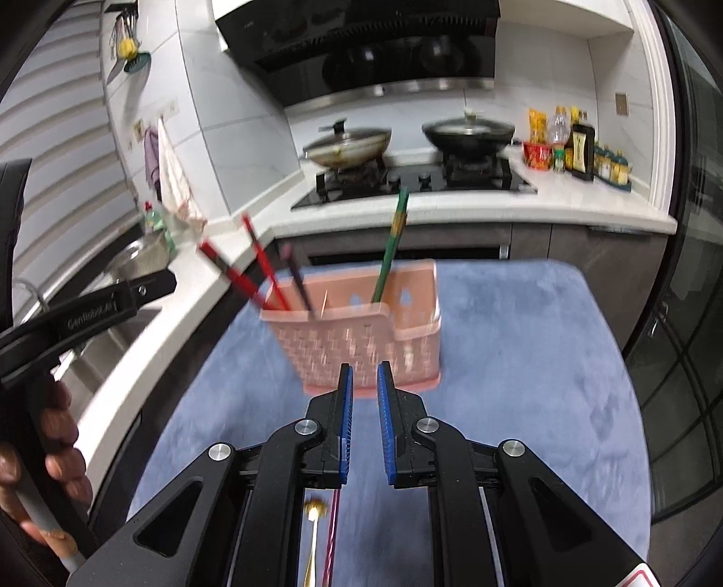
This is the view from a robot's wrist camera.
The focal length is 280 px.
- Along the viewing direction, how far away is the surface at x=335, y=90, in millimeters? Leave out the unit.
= 885
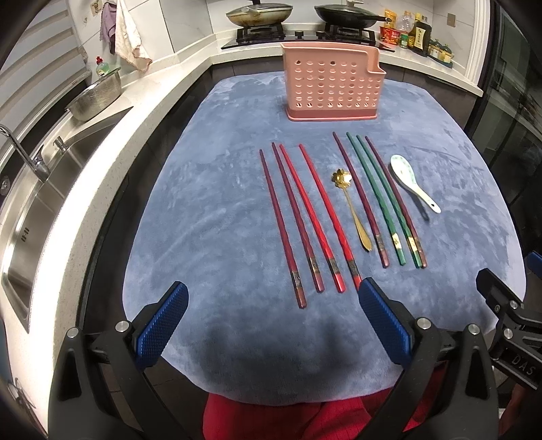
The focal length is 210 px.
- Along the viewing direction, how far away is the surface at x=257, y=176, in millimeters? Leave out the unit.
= 296
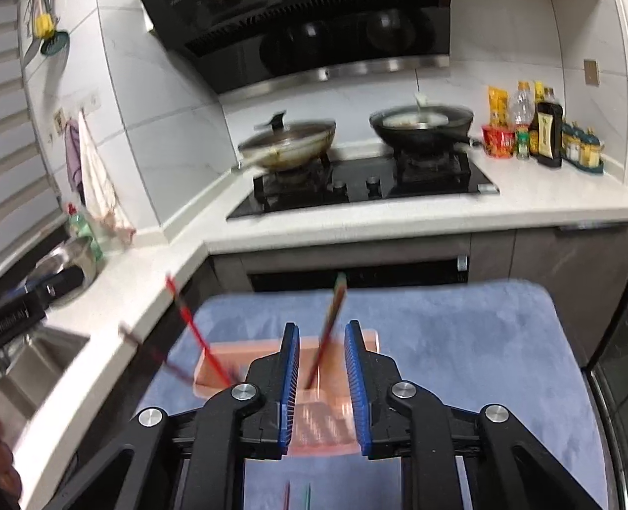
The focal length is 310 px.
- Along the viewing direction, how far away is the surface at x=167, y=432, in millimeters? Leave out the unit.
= 61
